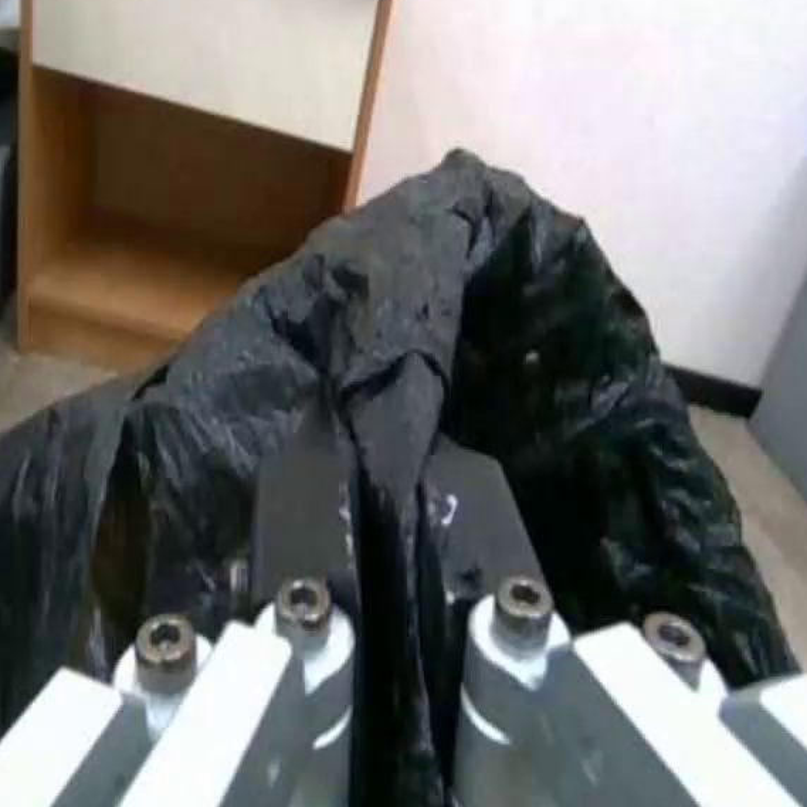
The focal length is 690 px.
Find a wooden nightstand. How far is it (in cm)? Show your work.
Position in the image: (203, 65)
Opposite edges: (21, 149), (364, 152)
Apparent size = √((364 − 21)² + (152 − 149)²) = 343 px
True size ≈ 39.9 cm
Depth = focal length × true size / apparent size = 690 × 39.9 / 343 = 80.3 cm
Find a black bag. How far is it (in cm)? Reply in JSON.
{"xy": [335, 328], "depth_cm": 14.3}
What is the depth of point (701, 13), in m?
1.05
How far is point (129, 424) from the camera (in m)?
0.14
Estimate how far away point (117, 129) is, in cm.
109.2
